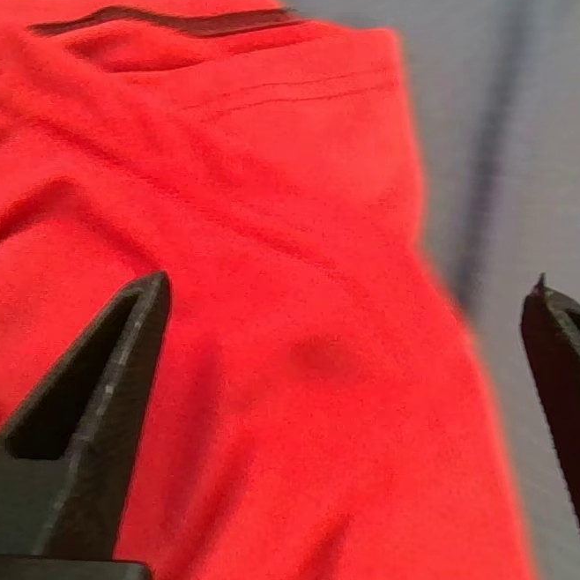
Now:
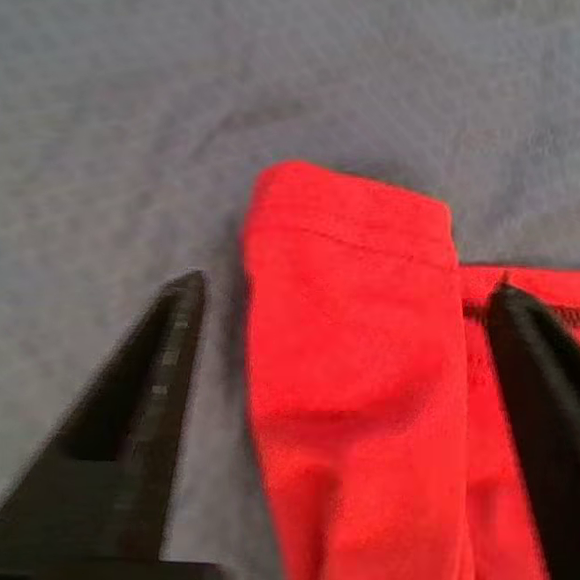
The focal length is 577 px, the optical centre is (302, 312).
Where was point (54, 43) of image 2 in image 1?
out of view
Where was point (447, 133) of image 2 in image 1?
out of view
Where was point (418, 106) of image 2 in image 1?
out of view
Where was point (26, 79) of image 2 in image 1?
out of view
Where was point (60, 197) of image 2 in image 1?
out of view
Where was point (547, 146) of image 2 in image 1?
out of view
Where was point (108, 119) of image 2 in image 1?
out of view
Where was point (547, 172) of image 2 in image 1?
out of view
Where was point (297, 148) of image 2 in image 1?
out of view
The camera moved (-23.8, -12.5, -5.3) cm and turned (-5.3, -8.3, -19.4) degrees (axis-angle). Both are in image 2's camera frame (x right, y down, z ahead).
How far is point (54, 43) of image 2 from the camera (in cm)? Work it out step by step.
Match in image 1: out of view, so can't triangulate
Depth by eye ≈ 16.8 cm
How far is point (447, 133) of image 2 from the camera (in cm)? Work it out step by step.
Match in image 1: out of view, so can't triangulate
Depth by eye ≈ 20.2 cm
